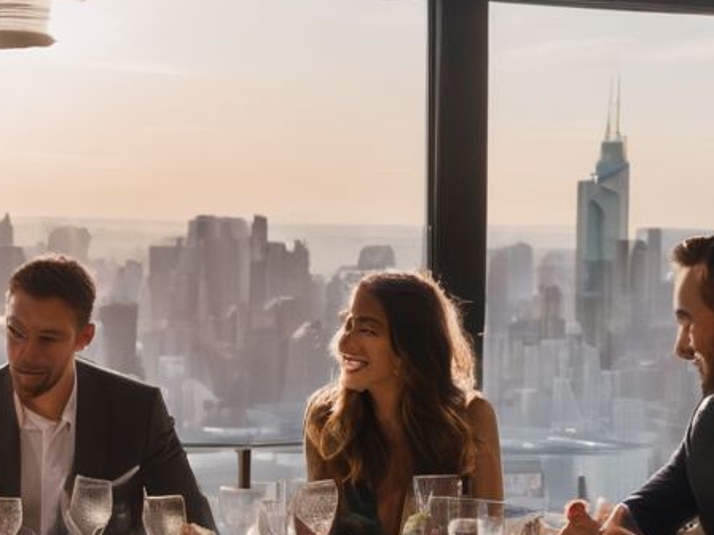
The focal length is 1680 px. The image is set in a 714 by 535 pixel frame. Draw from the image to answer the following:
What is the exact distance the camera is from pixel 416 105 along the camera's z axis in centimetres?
483

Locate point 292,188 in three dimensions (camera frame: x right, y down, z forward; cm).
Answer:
(-18, -22, 469)

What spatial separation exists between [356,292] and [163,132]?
3.21 ft

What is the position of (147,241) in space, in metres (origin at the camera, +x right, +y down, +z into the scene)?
(-0.57, -0.07, 4.55)

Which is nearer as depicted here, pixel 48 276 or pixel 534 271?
pixel 48 276

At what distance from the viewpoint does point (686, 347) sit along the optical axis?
3380 mm

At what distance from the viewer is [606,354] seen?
508cm

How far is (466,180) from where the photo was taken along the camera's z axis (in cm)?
480

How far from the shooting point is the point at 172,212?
457 cm

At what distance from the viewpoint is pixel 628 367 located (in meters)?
5.12

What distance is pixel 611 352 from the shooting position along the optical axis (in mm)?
5085

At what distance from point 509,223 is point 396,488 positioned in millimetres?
1401

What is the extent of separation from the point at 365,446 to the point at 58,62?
4.75 ft

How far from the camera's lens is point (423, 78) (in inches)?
191

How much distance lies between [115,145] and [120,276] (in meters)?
0.35

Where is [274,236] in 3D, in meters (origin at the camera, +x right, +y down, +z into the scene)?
(-0.23, -0.09, 4.67)

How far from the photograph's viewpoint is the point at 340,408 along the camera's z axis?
148 inches

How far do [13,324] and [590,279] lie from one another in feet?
6.77

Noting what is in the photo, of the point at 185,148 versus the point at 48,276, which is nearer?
the point at 48,276

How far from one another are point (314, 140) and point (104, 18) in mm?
668
